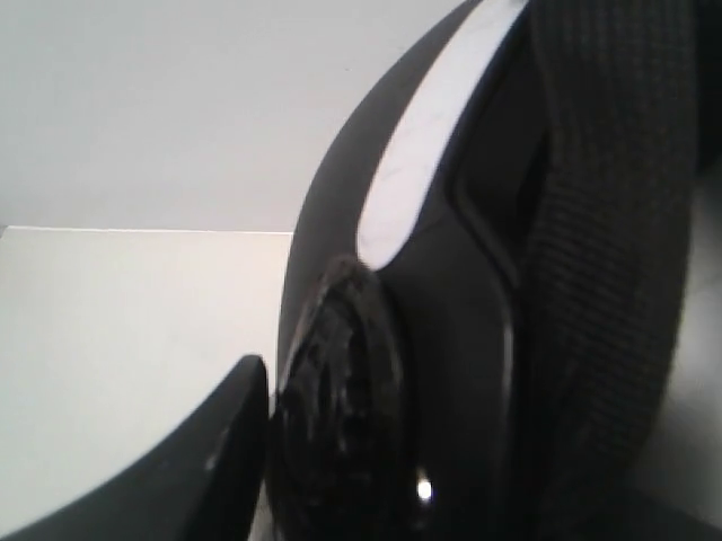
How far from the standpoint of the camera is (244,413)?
0.09m

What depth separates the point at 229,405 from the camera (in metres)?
0.09

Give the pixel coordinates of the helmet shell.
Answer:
[451,317]

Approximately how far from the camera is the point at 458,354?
0.07 meters

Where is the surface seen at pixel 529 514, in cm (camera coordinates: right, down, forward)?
(1.9, 3.0, 6.4)

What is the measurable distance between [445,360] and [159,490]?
3.9cm

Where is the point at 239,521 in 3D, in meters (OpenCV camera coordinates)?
(-0.017, 0.038, 0.079)

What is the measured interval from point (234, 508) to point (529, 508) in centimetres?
3.8

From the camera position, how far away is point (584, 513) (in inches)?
2.50

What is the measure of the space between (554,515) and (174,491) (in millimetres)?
45

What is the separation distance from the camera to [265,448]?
0.322 feet

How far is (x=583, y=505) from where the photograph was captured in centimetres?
6.5

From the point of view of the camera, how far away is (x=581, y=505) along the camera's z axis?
65 millimetres

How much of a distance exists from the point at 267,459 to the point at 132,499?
0.116 feet

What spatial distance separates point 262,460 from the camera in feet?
0.31
